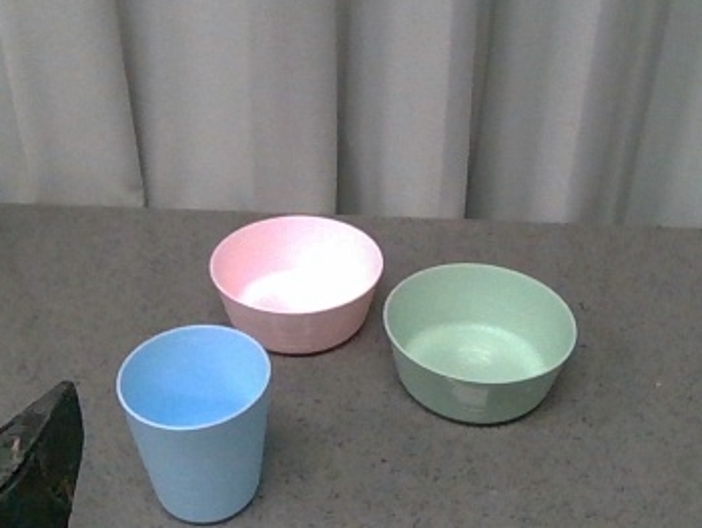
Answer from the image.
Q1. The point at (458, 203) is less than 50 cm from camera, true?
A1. no

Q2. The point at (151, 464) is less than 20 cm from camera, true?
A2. no

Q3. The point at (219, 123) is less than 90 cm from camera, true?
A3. yes

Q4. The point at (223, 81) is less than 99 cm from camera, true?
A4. yes

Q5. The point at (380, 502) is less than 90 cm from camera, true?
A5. yes

